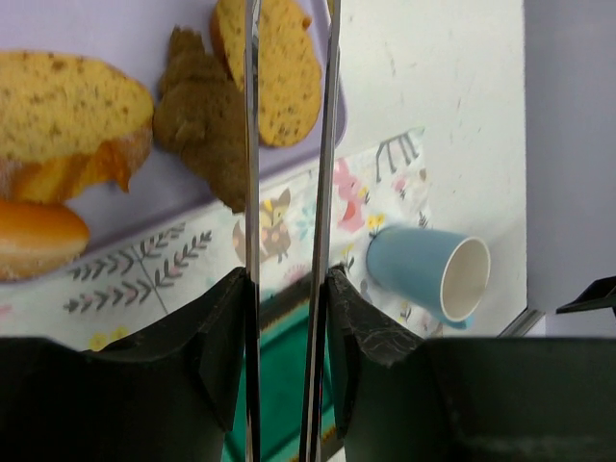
Which is safer from a crop that removes the top part of the photo, the blue cup seen at (435, 269) or the bread seen at (75, 117)?
[A] the blue cup
[B] the bread
Answer: [A] the blue cup
To push the bread seen at (75, 117) toward the blue cup seen at (435, 269), which side of the bread seen at (75, 117) does my hand go on, left or right, from the camera's view?
[A] right
[B] left
Answer: [B] left
Which sideways error, right or left from the camera's view, does the bread seen at (75, 117) have when the gripper is the reference?
[A] right
[B] left
Answer: [B] left
Is `depth(the bread seen at (75, 117)) - depth(the blue cup seen at (435, 269))` positive or negative?
[A] positive
[B] negative
Answer: [B] negative
